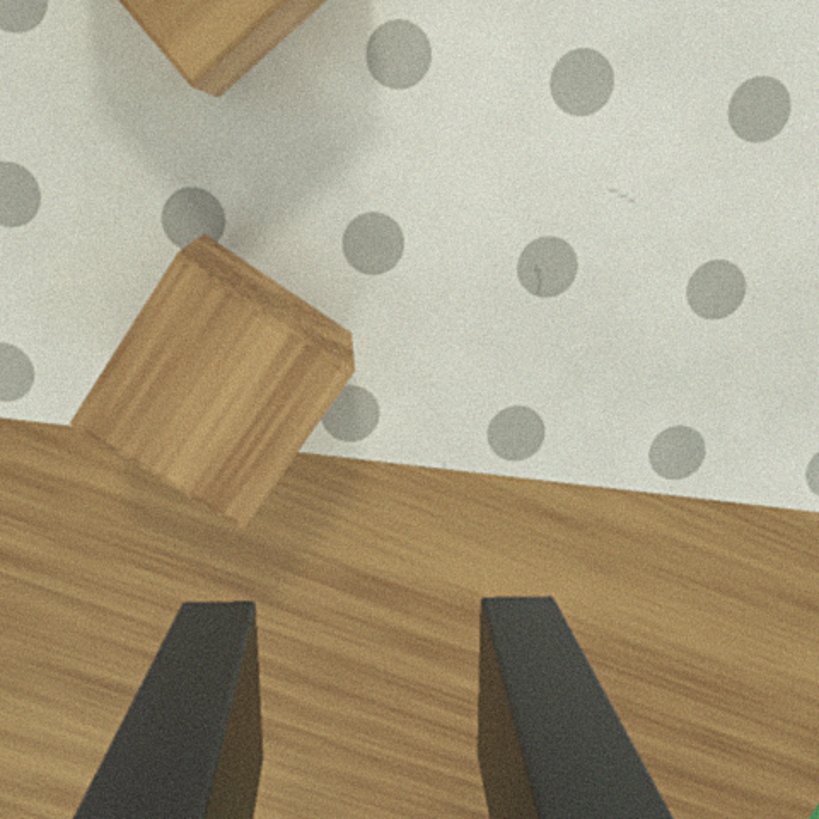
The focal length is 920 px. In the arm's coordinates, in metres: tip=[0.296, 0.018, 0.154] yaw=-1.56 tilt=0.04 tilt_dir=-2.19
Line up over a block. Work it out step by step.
Block: at (219, 381)
Where the gripper would land: (353, 435)
Offset right in the image ≈ -0.022 m
Offset up in the image ≈ 0.021 m
Image right, in the arm's axes = (cos(yaw), sin(yaw)) = (cos(-1.56), sin(-1.56)) = (0.011, -1.000)
Image up, in the arm's axes = (-sin(yaw), cos(yaw)) = (1.000, 0.011)
Move = offset right × image right + offset up × image up = -0.022 × (0.011, -1.000) + 0.021 × (1.000, 0.011) = (0.021, 0.022) m
Goal = tip + move = (0.296, 0.018) + (0.021, 0.022) = (0.317, 0.040) m
Length of the move = √(0.021² + 0.022²) = 0.030 m
Lined up to begin with (within 0.02 m)? 0.030 ≥ 0.02, so no
